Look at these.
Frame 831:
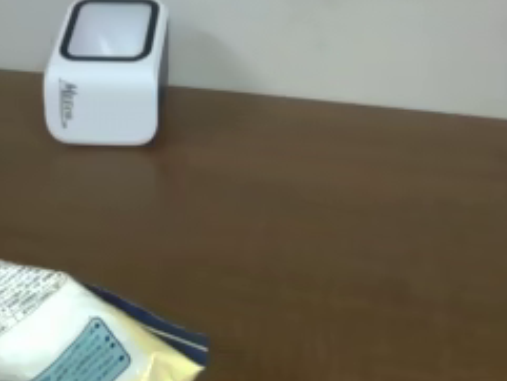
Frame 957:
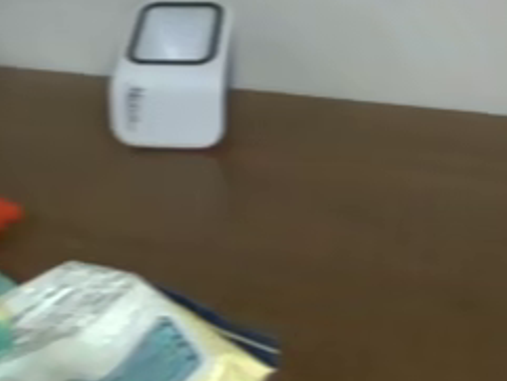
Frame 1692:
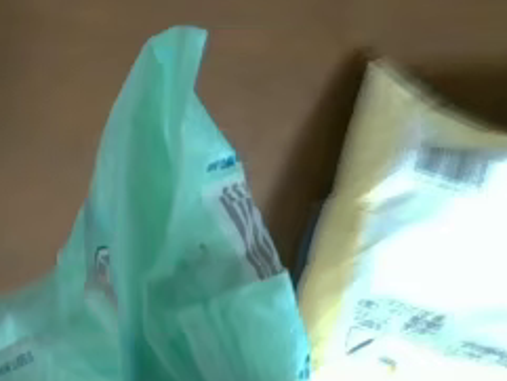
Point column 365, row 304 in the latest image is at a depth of 9.5 in.
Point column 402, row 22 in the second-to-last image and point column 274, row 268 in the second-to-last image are 11.2 in apart.
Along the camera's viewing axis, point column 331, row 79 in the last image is 11.0 in out.
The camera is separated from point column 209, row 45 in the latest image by 10.5 in.
